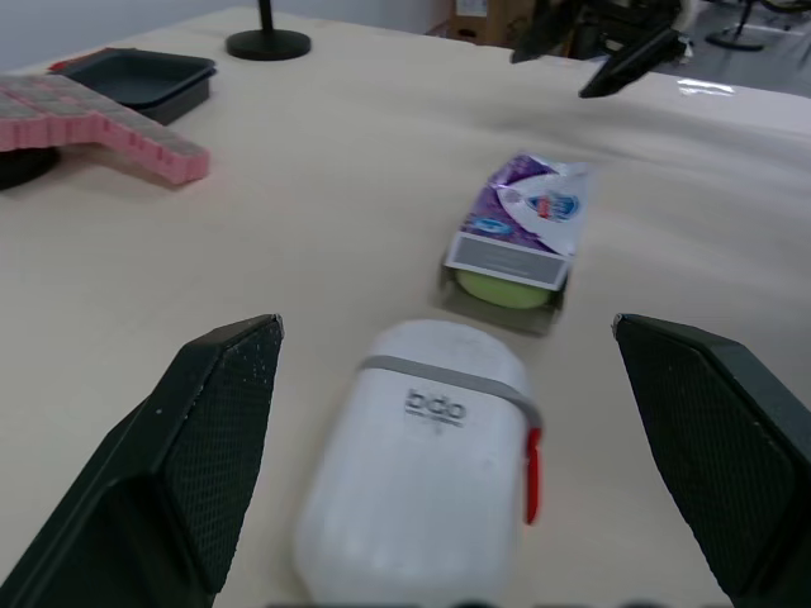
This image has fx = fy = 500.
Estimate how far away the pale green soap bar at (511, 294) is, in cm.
25.3
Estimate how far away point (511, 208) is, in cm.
28.4
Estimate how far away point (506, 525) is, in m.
0.148
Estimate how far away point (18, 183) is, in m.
0.340
